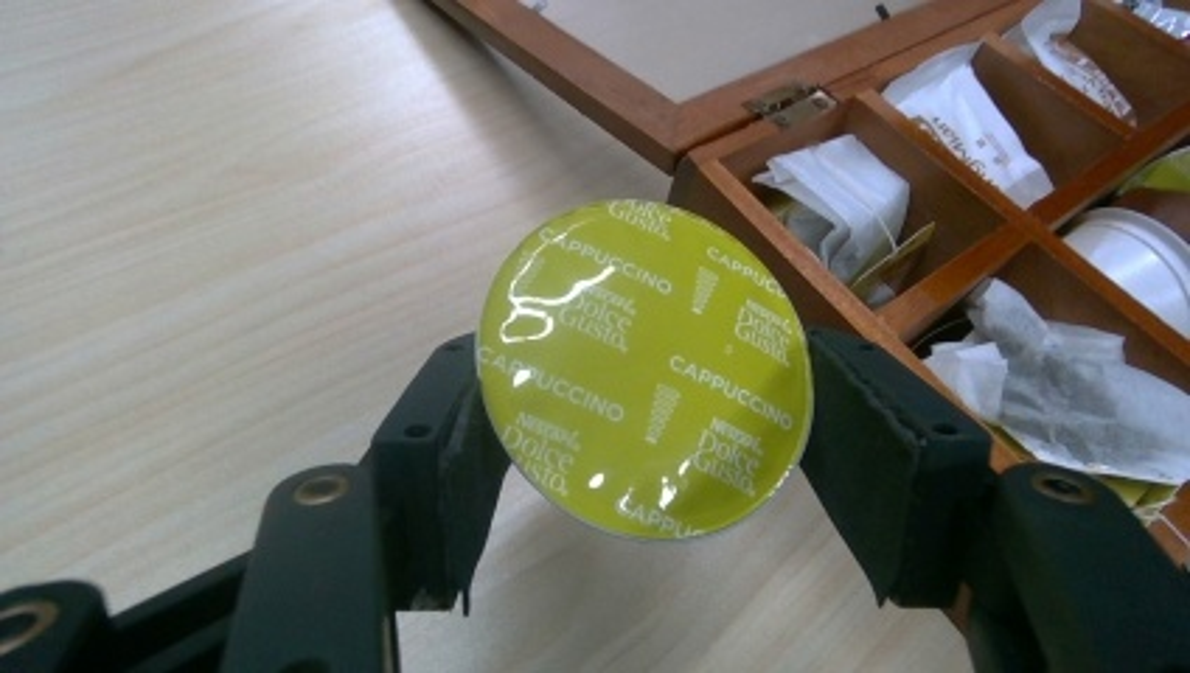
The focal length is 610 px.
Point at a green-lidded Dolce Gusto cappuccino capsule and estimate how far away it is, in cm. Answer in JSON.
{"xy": [641, 357], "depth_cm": 8.8}
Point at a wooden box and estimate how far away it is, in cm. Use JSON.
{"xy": [705, 136], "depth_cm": 16.4}
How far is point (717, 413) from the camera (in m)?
0.088
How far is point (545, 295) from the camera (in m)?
0.088
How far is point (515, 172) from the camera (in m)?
0.216
